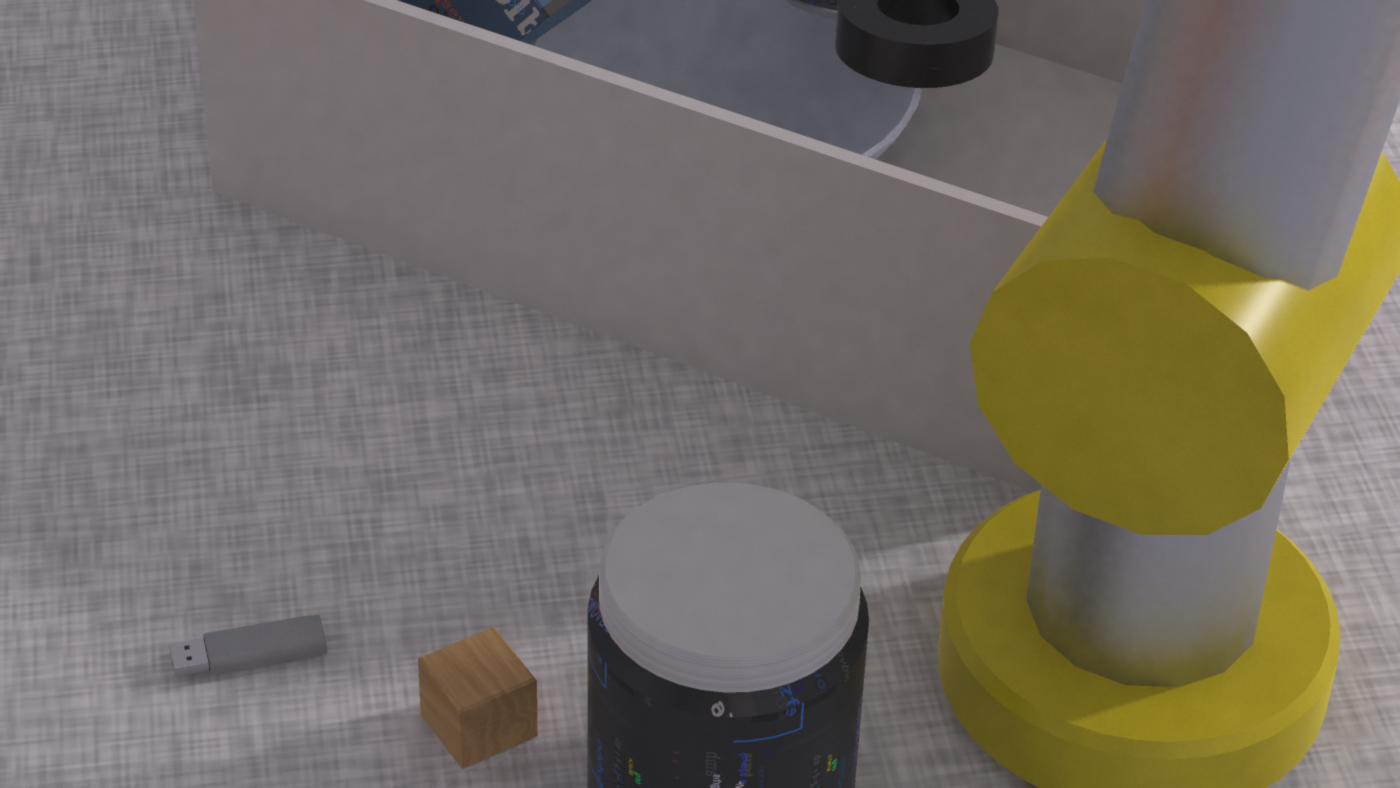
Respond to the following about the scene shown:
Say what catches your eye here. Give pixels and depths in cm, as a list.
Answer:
- jar (726, 645): 91.2 cm
- block (478, 697): 100.7 cm

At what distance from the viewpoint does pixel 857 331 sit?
112.6cm

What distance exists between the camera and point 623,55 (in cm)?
129.9

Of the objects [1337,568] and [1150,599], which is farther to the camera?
[1337,568]

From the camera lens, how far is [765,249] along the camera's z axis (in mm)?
1124

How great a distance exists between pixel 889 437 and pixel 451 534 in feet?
0.56

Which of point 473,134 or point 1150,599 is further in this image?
point 473,134

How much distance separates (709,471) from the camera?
1.14m

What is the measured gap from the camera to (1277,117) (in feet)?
2.80

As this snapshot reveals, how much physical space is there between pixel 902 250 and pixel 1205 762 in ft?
0.71

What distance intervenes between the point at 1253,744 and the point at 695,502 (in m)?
0.20

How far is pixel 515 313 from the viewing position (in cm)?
120.1

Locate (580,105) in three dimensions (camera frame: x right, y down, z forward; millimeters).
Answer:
(-44, -106, 1127)

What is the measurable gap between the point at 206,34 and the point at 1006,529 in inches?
14.88

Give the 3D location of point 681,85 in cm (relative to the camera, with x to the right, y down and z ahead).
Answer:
(-0.8, -13.1, 130.5)

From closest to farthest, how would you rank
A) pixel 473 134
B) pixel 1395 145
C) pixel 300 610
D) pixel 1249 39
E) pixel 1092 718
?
pixel 1249 39, pixel 1092 718, pixel 300 610, pixel 473 134, pixel 1395 145

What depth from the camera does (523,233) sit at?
1181 millimetres

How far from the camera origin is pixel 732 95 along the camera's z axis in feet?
4.27
